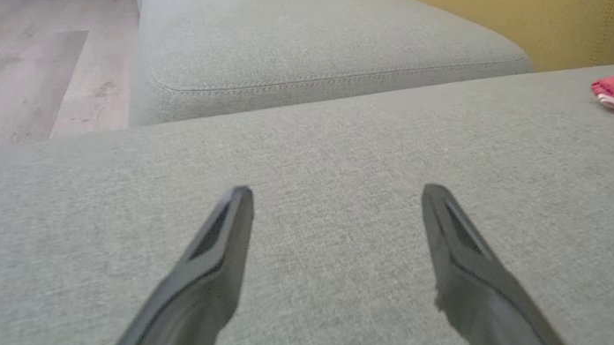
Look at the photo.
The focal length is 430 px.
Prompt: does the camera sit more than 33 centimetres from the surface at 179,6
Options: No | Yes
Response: Yes

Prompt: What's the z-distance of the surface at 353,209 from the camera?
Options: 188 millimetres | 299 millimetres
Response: 188 millimetres

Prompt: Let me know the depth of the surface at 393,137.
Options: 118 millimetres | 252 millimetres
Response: 252 millimetres

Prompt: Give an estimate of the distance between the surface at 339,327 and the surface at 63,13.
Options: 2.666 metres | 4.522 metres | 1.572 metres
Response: 2.666 metres

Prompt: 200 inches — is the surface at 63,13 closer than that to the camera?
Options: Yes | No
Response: Yes

